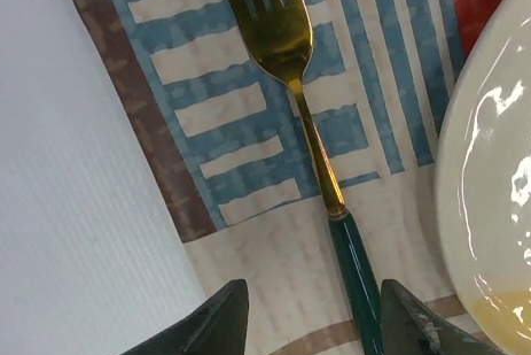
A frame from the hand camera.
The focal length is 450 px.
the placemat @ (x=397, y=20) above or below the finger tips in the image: above
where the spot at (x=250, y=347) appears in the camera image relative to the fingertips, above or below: below
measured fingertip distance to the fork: 97mm
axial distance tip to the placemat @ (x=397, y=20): 73mm
